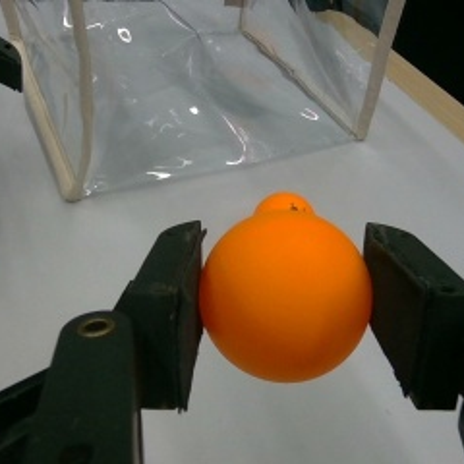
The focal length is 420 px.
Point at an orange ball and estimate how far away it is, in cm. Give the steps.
Position in the image: (285, 289)
Endpoints: (224, 235), (346, 357)
Apparent size = √((346 − 224)² + (357 − 235)²) = 173 px
Real size ≈ 3.6 cm
Depth = focal length × real size / apparent size = 420 × 3.6 / 173 = 8.7 cm
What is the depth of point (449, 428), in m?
0.214
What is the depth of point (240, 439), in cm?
19.4
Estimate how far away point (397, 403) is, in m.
0.218
